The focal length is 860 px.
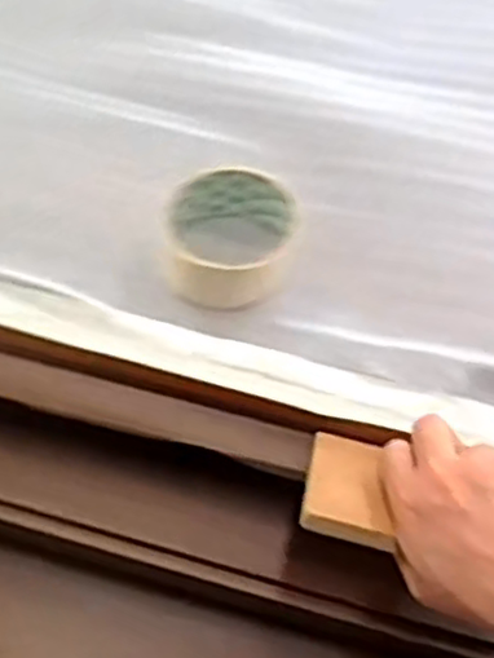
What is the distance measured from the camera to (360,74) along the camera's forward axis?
0.682 metres

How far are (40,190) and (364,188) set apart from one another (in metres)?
0.222

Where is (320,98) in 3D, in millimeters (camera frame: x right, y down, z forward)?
(52, -167, 668)

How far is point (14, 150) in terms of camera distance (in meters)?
0.612

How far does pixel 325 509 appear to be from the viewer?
452 mm

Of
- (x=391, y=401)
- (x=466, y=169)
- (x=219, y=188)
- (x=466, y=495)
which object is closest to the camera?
(x=466, y=495)

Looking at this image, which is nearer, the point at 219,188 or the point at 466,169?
the point at 219,188

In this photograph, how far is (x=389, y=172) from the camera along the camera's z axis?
24.77 inches

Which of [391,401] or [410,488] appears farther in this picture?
[391,401]

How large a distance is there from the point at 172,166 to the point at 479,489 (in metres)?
0.321

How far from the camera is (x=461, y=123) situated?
25.88 inches

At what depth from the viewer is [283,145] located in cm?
63.9

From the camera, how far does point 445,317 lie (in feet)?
1.873

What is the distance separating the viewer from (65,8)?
2.338ft

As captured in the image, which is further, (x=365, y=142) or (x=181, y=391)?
(x=365, y=142)

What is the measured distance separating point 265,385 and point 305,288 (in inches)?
2.87

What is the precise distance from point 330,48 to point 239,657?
18.05 inches

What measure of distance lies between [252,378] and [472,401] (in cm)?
12.9

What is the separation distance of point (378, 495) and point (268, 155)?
27.7 cm

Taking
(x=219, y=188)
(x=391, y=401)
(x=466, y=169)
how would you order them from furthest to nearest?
(x=466, y=169) → (x=219, y=188) → (x=391, y=401)

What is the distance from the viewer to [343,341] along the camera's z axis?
55.0cm

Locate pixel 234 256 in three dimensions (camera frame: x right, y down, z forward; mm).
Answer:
(-9, -46, 567)

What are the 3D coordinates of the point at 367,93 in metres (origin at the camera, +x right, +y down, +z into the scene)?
(0.087, -0.170, 0.670)
